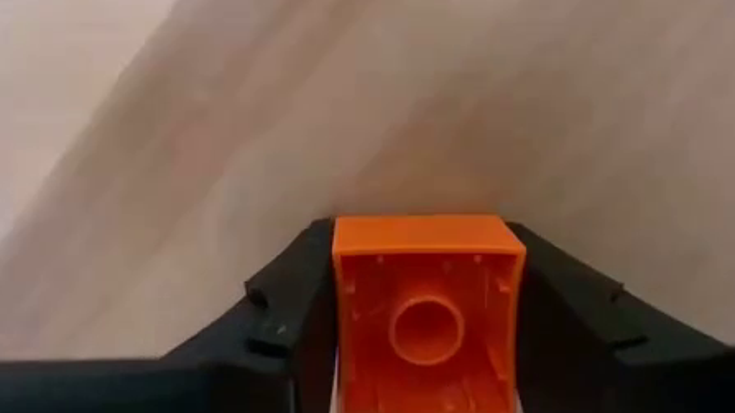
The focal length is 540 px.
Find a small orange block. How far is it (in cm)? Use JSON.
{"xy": [426, 269], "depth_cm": 8.9}
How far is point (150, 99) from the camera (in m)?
0.105
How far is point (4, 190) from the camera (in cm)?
11.0
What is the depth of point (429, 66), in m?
0.104
